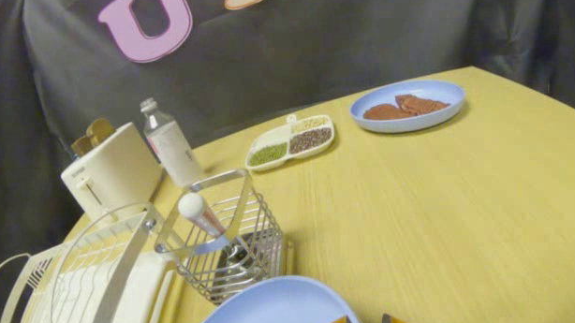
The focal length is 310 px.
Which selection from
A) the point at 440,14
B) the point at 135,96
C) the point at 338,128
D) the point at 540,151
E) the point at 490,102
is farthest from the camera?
the point at 135,96

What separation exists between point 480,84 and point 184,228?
23.68 inches

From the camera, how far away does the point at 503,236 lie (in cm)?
20.6

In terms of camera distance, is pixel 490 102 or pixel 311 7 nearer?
pixel 490 102

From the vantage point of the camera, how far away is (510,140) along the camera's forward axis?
0.313 meters

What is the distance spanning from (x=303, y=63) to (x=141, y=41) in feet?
1.646

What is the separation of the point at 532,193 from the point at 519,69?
646mm

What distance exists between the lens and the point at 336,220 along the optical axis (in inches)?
12.74

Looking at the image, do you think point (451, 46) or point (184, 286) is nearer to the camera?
point (184, 286)

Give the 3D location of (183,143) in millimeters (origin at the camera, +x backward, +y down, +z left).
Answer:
(-533, -41, 190)

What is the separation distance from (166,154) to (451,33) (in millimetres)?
719

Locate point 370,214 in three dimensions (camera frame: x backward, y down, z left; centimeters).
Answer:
(-30.9, 6.4, -8.6)

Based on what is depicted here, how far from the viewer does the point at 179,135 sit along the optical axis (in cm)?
52.7

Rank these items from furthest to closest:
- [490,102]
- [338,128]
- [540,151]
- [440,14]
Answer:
[440,14]
[338,128]
[490,102]
[540,151]

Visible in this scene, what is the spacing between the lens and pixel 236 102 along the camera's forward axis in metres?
0.847

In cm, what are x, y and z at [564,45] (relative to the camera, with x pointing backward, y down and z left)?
(-54.3, -43.3, -72.5)

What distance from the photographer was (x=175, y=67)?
810 mm

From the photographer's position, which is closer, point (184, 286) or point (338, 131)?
point (184, 286)

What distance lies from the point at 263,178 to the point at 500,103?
409mm

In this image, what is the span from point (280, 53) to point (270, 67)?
0.050m

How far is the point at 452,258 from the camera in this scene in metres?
0.214

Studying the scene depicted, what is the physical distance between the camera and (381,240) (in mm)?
270

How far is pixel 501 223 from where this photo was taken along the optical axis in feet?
0.719
